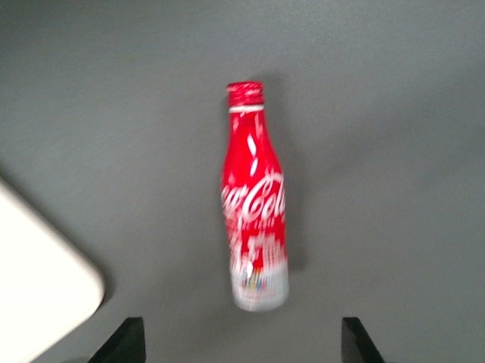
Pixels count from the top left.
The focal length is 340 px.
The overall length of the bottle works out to 18.7cm.
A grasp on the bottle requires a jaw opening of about 5.0cm.
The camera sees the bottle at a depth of 25.8cm.
